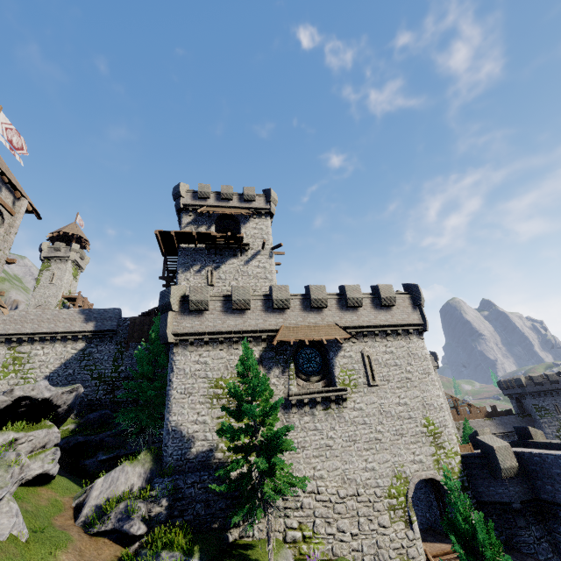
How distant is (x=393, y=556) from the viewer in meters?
15.7

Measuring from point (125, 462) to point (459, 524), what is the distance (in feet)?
55.3

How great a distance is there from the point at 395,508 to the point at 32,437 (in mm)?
22170

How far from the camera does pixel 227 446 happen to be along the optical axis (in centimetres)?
1705

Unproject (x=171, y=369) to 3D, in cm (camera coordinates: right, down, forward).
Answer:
(-720, 587, 1852)

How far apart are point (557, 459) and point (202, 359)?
73.8ft

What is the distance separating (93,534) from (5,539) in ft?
13.9

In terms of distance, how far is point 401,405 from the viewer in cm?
2016

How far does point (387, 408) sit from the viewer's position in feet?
65.3

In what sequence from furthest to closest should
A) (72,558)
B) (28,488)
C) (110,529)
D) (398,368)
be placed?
(398,368), (28,488), (110,529), (72,558)

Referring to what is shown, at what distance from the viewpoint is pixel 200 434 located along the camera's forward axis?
17.1 m

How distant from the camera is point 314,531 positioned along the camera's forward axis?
15391mm

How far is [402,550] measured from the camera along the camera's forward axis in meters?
16.1

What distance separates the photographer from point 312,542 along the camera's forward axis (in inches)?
594

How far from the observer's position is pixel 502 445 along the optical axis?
18391mm

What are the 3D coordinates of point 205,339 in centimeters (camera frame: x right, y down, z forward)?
(-517, 408, 1936)

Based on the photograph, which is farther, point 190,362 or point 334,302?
point 334,302

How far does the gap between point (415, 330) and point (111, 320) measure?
102ft

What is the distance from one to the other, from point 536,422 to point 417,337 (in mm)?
52795

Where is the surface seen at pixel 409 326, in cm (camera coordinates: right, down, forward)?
(1055, 376, 2289)

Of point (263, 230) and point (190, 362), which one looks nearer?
point (190, 362)

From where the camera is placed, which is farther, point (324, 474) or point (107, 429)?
point (107, 429)

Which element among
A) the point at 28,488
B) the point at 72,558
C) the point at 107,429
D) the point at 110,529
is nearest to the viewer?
the point at 72,558
